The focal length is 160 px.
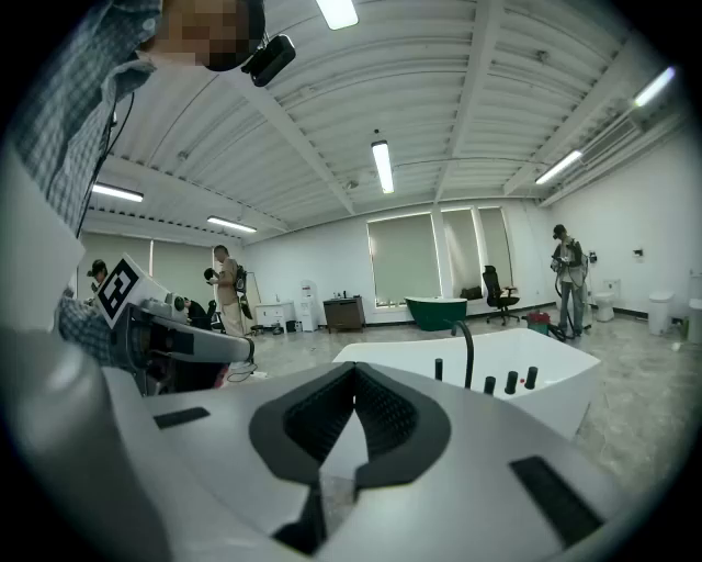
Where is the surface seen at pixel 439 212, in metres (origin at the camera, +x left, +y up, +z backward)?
(-1.794, 1.454, -3.092)

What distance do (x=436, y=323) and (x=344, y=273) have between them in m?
2.071

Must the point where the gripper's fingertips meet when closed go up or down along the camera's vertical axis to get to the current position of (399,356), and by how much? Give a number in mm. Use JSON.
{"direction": "down", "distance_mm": 447}

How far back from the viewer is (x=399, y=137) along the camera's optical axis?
154.0cm

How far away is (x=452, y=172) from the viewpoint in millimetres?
2184

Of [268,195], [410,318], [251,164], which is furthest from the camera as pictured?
[410,318]

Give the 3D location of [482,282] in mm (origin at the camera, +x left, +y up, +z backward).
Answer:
(-2619, -19, -2879)

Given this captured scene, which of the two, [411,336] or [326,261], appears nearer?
[411,336]

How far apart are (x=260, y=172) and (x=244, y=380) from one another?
263.0 centimetres

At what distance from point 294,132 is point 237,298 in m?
2.057

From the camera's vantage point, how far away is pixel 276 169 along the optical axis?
1.856 m

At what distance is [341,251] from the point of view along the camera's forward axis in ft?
11.817

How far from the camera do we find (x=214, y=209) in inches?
92.16

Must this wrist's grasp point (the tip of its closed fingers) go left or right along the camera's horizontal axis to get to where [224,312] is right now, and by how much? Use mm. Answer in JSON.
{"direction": "left", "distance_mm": 1655}

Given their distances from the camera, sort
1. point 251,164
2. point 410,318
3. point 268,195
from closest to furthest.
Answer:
point 251,164, point 268,195, point 410,318

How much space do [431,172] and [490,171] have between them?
110.6 centimetres

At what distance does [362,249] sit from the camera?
3.496 m

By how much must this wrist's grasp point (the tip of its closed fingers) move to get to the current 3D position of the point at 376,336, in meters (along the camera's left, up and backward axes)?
(-0.410, -0.906, -2.688)

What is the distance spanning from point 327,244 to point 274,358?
8.380ft

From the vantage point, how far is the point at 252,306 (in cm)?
392.5

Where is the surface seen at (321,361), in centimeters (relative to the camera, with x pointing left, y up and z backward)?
(41.4, -104.2, -200.8)

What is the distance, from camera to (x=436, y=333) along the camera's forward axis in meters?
2.525

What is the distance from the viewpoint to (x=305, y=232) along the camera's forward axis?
3.805 m

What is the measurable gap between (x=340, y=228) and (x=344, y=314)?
6.164ft

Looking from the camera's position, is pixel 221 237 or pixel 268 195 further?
pixel 221 237

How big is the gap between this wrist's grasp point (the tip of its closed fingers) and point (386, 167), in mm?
2126
